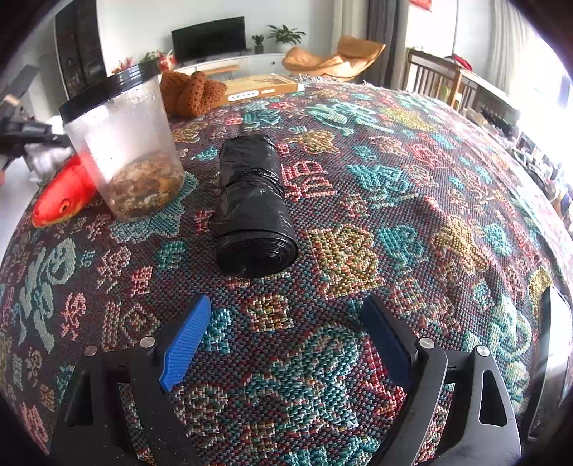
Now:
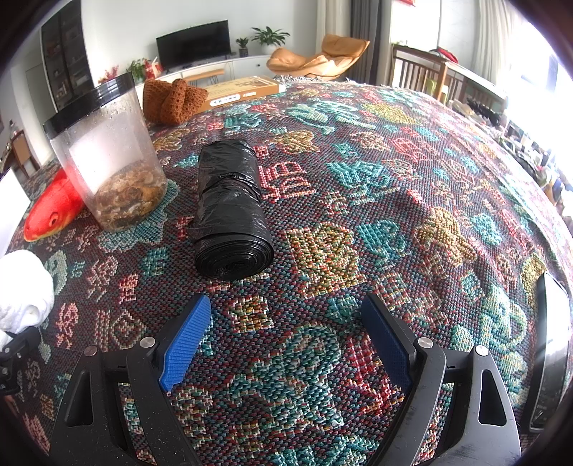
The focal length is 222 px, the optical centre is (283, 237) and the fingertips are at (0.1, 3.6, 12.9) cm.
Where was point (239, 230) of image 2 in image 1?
[265, 227]
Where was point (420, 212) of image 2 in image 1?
[437, 219]
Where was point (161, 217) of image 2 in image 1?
[178, 209]
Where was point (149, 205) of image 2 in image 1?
[165, 196]
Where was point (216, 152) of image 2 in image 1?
[239, 147]
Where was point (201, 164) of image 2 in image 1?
[224, 158]
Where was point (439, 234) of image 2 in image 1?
[454, 242]
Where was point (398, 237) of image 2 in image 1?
[416, 242]
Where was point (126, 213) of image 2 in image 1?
[142, 204]
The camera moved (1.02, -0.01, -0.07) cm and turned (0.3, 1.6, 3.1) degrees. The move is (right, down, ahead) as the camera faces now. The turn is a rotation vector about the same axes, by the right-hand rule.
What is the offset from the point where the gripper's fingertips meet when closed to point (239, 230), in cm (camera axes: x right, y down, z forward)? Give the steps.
In image 1: (265, 227)
Lens distortion: small
Without the rotation = (265, 227) rotated by (-0.3, -1.6, -3.1) degrees = (258, 229)
Disparity in x = 258 - 239 = 19 px
Pixels from centre = 258 - 283 = -25 px
Depth = (focal length * move right - pixels from centre * move ahead) / disparity = (222 * 1.02 - (-25) * (-0.07)) / 19 = (226.44 - 1.75) / 19 = 224.69 / 19 = 11.8 cm
Right of the camera = (x - centre x) * depth / focal length = (239 - 283) * 11.8 / 222 = -2.3 cm
Down from the camera = (y - centre y) * depth / focal length = (230 - 237) * 11.8 / 222 = -0.4 cm
Offset = (right, down, depth) - fingertips = (-2.3, -0.4, 11.8) - (0.1, 3.6, 12.9) = (-2.4, -4.0, -1.1) cm
Would closing now pinch that exact spot? no
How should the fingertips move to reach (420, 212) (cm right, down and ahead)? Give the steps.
In image 1: (437, 219)
Lens distortion: too large to triangulate
Depth by eye: about 15.2 cm
Right of the camera: about 11.0 cm
Down from the camera: about -2.0 cm
Offset = (right, down, depth) - fingertips = (11.0, -2.0, 15.2) - (0.1, 3.6, 12.9) = (10.9, -5.6, 2.3) cm
Would closing now pinch that exact spot? no
